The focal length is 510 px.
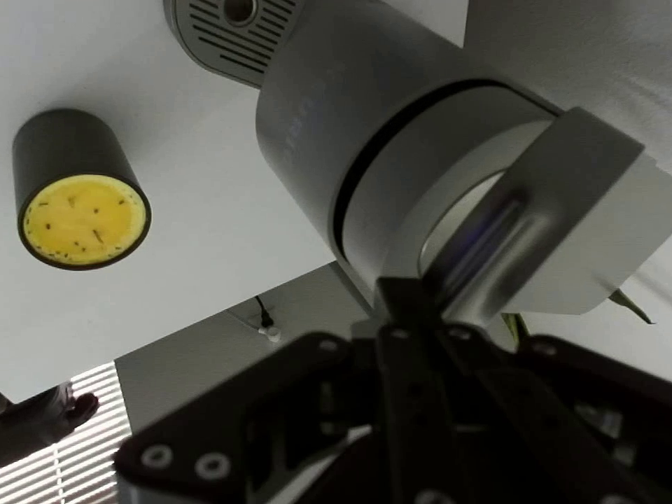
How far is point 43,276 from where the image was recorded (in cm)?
50.4

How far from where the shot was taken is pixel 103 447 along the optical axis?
1.041 metres

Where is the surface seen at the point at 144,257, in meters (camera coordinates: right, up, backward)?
(-0.209, -0.007, -0.550)

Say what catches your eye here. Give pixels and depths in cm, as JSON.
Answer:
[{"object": "drip tray", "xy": [234, 38], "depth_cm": 41.5}]

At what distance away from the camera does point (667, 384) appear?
0.112 m

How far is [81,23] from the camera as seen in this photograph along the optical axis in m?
0.379

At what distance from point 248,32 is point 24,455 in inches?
39.64

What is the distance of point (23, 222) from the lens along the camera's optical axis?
1.153 ft

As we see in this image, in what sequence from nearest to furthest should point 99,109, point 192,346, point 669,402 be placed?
point 669,402
point 99,109
point 192,346

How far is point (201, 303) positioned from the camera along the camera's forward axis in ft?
2.098

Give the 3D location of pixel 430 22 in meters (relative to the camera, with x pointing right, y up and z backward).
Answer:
(0.095, 0.232, -0.526)

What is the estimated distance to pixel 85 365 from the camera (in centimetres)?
61.2

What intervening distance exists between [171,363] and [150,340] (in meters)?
0.481

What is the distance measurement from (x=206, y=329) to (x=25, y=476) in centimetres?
46.0

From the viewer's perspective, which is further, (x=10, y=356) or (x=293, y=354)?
(x=10, y=356)

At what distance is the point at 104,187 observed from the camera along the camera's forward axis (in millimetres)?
366

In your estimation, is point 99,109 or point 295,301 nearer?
point 99,109

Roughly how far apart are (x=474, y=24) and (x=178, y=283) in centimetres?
56.2
